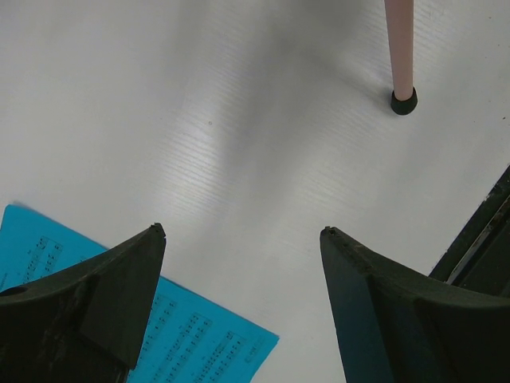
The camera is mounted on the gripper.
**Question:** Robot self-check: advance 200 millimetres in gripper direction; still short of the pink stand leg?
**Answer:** no

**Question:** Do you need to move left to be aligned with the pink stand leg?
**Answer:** no

